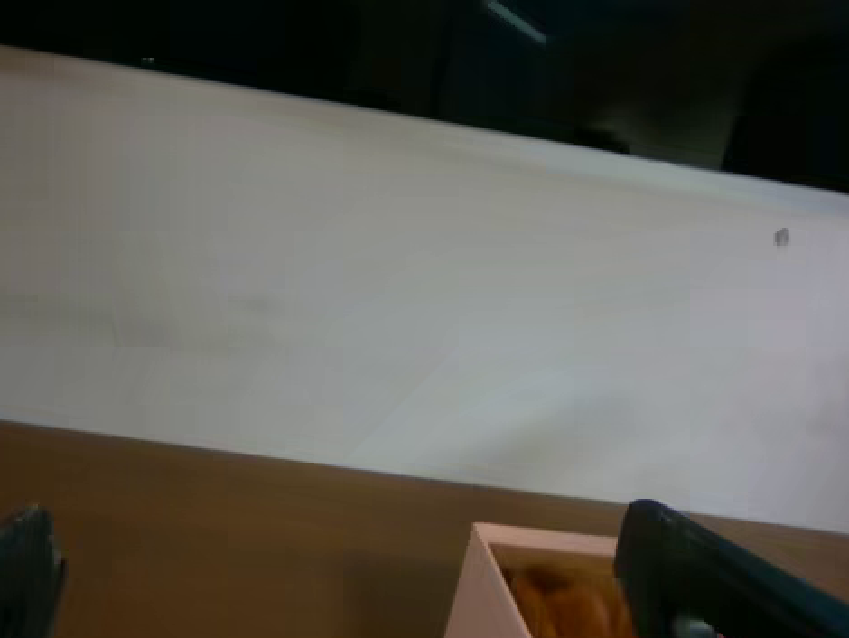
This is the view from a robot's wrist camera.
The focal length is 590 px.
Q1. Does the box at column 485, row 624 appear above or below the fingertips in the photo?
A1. Below.

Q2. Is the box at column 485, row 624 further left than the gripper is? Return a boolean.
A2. False

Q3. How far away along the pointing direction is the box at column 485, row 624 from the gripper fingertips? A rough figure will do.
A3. 17 cm.

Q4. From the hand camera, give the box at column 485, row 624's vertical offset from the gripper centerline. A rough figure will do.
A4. Down by 25 cm.

